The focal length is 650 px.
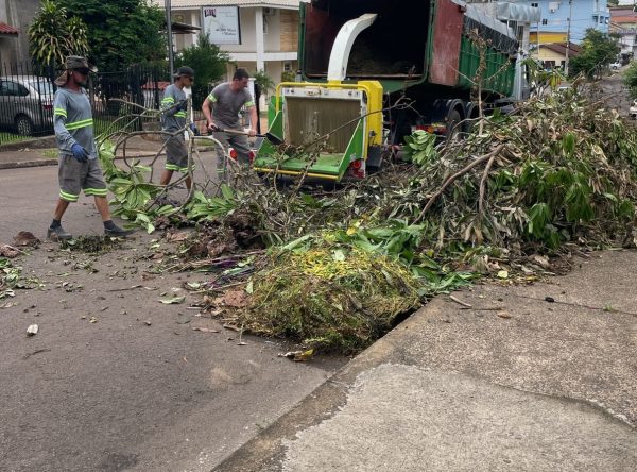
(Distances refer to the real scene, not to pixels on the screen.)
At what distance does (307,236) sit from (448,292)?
1324 millimetres

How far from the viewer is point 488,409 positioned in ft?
11.4

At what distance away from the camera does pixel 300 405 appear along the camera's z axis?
3527 millimetres

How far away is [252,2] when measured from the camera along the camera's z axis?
1204 inches

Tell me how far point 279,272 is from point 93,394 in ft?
5.43

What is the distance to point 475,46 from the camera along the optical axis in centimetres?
1054

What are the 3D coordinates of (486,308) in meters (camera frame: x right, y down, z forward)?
(1.25, 0.54, 4.87)

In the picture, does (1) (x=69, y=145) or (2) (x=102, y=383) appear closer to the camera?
(2) (x=102, y=383)

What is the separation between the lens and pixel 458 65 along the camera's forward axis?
1087 centimetres

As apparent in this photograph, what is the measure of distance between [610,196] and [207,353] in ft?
14.9

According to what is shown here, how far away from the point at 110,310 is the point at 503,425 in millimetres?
3105

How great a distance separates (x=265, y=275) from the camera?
503cm

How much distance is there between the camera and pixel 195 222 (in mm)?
7398

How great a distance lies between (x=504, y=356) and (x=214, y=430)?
1.85m

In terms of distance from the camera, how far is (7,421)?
137 inches

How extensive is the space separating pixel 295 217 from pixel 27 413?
11.7 ft

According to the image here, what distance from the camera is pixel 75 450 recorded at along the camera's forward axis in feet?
10.6

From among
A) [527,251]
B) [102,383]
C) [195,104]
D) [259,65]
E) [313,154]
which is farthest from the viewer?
[259,65]

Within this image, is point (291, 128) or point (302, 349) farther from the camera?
point (291, 128)

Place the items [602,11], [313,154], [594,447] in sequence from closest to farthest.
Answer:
[594,447]
[313,154]
[602,11]

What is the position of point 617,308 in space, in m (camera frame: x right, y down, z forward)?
(2.24, 0.55, 4.91)

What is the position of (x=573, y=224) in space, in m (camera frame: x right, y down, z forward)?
(2.51, -0.11, 6.44)

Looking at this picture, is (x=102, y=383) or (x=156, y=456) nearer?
(x=156, y=456)
